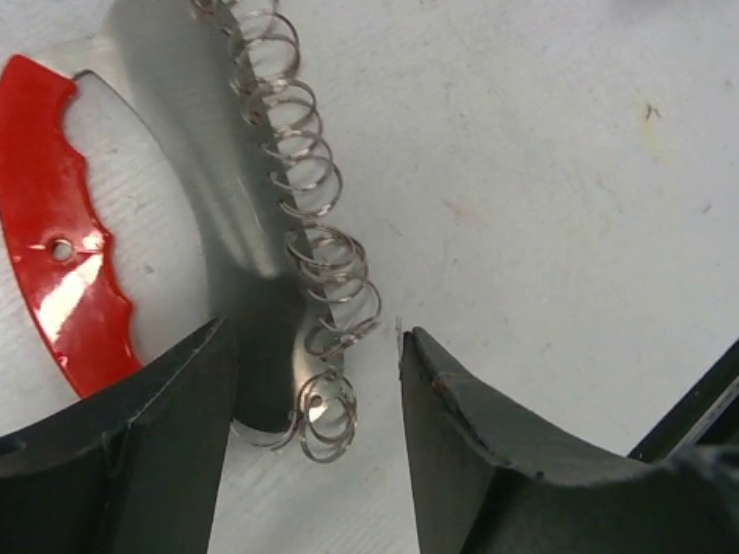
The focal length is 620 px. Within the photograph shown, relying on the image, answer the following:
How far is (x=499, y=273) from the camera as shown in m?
0.237

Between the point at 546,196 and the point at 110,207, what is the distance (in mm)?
161

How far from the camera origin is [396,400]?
0.222 metres

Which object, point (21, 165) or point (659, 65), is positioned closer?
point (21, 165)

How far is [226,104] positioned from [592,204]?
149 millimetres

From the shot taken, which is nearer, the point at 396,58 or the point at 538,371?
the point at 396,58

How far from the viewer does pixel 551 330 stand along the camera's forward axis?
0.246 metres

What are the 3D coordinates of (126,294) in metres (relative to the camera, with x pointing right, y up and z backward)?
(-0.077, -0.005, -0.190)

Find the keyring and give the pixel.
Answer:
[58,251]

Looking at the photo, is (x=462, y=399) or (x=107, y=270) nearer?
(x=462, y=399)

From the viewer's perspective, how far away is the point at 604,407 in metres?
0.254

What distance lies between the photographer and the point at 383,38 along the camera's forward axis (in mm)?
221

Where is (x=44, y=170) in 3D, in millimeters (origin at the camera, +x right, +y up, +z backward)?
(-97, 32, -179)

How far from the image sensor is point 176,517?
3.89 inches

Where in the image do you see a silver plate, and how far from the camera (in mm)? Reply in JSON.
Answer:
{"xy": [178, 101], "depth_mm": 196}

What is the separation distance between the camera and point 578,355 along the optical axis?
250 millimetres

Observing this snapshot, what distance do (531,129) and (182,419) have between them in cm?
18.8

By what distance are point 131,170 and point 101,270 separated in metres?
0.033

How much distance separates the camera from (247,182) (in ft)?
0.668
